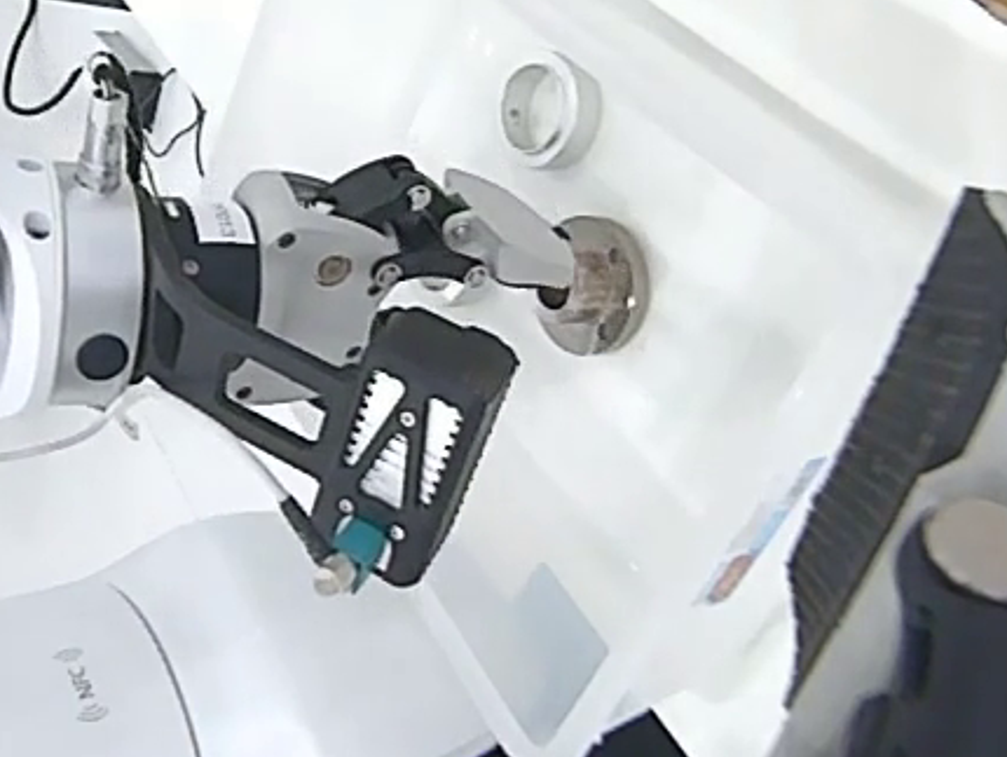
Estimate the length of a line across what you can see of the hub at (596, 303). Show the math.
True size ~ 5.3 cm
Opposite edges: (590, 354), (608, 219)
Size in the image = sqrt((608 - 590)**2 + (354 - 219)**2) = 136 px
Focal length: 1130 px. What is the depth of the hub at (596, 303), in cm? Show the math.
Distance from the camera = focal length * true size / size in the image = 1130 * 5.3 / 136 = 44.0 cm
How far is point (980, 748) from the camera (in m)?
0.064
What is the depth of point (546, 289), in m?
0.425
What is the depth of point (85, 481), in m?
2.780
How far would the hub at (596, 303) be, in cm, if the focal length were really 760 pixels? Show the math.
Distance from the camera = focal length * true size / size in the image = 760 * 5.3 / 136 = 29.6 cm
